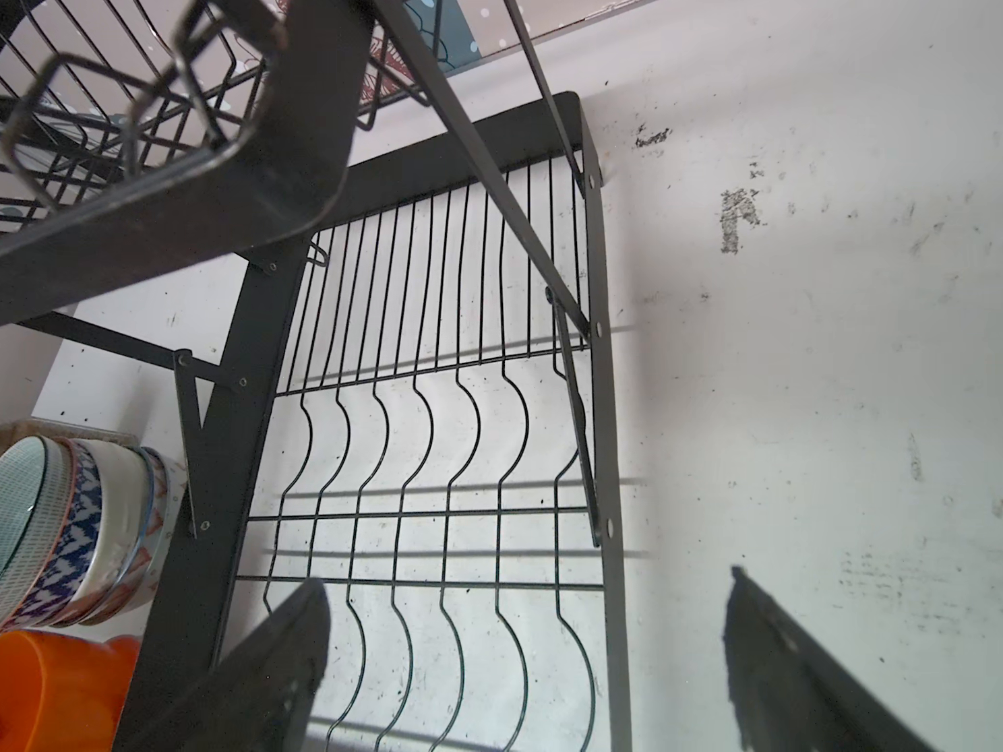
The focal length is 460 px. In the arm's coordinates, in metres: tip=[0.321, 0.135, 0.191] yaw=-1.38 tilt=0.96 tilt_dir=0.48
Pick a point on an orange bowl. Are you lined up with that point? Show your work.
Orange bowl: pixel (43, 682)
Where the gripper would land if lowered straight down: (650, 578)
Gap right in the picture ≈ -0.330 m
Gap up in the picture ≈ -0.047 m
Picture right, in the arm's axes = (cos(yaw), sin(yaw)) = (cos(-1.38), sin(-1.38)) = (0.190, -0.982)
Picture up, in the arm's axes = (-sin(yaw), cos(yaw)) = (0.982, 0.190)
Move = gap right × picture right + gap up × picture up = -0.330 × (0.190, -0.982) + (-0.047) × (0.982, 0.190) = (-0.109, 0.315) m
Target = tip + move = (0.321, 0.135) + (-0.109, 0.315) = (0.212, 0.450) m
Length of the move = √((-0.109)² + 0.315²) = 0.333 m
Lined up (within 0.02 m)? 0.333 ≥ 0.02, so no
